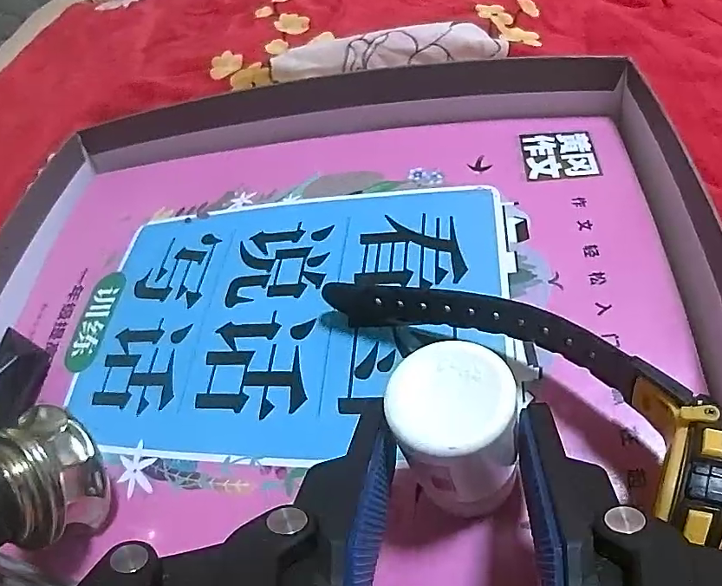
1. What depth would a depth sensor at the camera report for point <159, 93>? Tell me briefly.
Relative to the camera, point <159, 93> sits at a depth of 32.0 cm.
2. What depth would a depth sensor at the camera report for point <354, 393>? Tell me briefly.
Relative to the camera, point <354, 393> sits at a depth of 16.2 cm.
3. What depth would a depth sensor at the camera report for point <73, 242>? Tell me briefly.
Relative to the camera, point <73, 242> sits at a depth of 25.3 cm.
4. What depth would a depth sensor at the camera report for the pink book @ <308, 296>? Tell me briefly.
Relative to the camera, the pink book @ <308, 296> sits at a depth of 19.0 cm.
